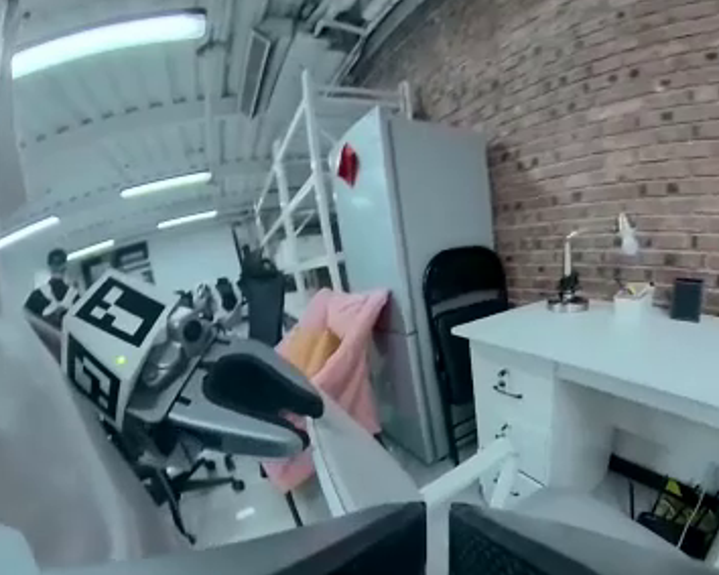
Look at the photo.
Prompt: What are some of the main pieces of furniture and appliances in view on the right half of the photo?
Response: fridge, folding chair, desk, lamp

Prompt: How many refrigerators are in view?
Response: There is one refrigerator.

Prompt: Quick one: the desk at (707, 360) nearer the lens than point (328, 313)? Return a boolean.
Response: true

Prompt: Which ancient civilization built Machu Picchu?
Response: The Inca

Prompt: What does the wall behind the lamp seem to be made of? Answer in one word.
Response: Brick

